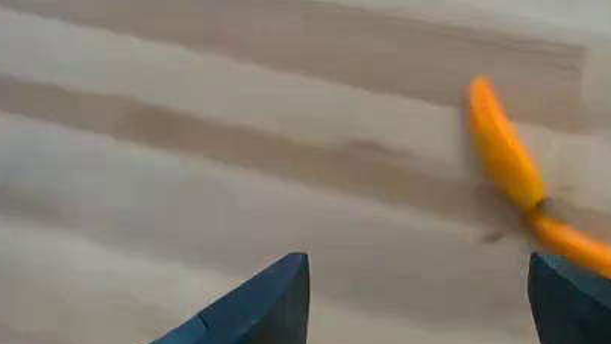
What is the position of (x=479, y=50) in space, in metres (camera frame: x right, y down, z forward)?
(0.071, -0.050, 0.194)

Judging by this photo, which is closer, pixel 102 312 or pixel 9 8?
pixel 102 312

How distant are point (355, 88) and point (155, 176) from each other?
90 mm

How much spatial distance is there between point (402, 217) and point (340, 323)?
1.90 inches

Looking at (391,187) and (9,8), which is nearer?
(391,187)

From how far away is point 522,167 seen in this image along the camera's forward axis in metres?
0.175

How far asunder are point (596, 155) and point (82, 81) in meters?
0.215

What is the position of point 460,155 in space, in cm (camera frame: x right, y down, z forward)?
(6.2, -0.7, 19.1)

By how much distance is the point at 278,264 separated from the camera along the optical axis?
0.333ft

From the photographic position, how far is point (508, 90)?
0.190 metres

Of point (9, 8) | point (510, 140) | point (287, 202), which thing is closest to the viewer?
point (510, 140)

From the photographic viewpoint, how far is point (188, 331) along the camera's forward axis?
73 millimetres

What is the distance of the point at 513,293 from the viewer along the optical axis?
0.592 ft

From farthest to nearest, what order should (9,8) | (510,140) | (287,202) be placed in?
1. (9,8)
2. (287,202)
3. (510,140)

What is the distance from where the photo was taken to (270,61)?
21.1 centimetres

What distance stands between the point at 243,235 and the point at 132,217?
0.047 m

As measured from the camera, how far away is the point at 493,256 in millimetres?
184

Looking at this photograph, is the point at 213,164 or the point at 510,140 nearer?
the point at 510,140

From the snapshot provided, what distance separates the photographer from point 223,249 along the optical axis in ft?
0.672

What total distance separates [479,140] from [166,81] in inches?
5.19

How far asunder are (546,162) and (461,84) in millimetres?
46

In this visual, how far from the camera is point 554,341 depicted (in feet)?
0.286

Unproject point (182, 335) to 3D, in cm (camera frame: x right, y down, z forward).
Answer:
(-1.7, 2.3, 7.2)
